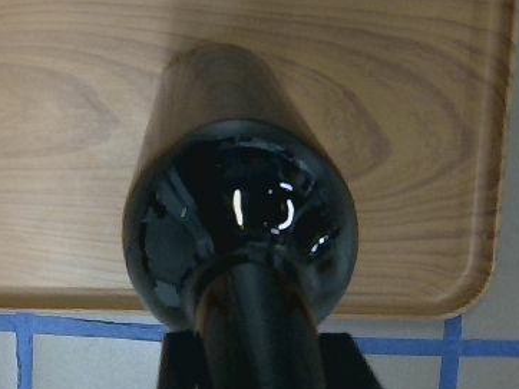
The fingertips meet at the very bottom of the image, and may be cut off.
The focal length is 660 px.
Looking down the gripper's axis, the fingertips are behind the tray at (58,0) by 0.199 m.
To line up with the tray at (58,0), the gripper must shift left.
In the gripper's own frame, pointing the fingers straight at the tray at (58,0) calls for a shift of 0.091 m to the left and 0.108 m up.
